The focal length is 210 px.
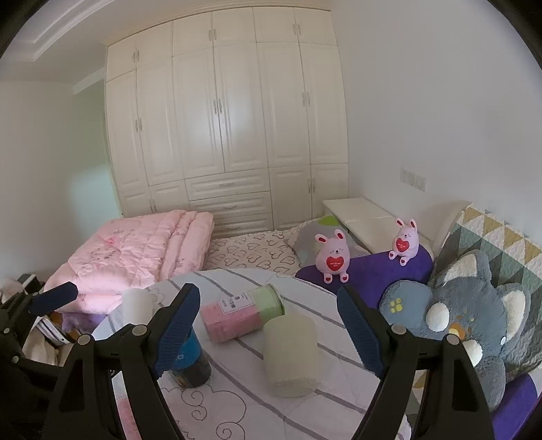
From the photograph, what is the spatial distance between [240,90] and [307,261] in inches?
59.88

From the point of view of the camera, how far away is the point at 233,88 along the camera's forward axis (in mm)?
1608

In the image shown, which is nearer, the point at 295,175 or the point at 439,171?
the point at 439,171

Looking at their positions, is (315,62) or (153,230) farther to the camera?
(315,62)

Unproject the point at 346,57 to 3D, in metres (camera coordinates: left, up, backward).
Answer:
(-0.686, 1.490, -1.438)

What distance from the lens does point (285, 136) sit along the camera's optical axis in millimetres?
1824

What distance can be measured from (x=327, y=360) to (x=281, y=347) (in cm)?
9.0

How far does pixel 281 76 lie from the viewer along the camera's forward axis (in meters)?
1.60

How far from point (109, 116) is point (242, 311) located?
2.31m

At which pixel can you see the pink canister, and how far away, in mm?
(242, 318), 301 mm

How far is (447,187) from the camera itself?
0.80 meters

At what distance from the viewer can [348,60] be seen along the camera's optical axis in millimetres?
1417

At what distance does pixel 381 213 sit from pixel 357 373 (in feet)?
4.40

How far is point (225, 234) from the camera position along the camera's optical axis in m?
2.09

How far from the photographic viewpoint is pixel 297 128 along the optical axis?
1.80 meters

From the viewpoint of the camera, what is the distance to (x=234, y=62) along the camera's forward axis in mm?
1508

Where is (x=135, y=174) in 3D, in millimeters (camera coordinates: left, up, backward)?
(1325, 464, -1772)

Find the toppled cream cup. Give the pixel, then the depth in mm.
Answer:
(291,354), 222 mm
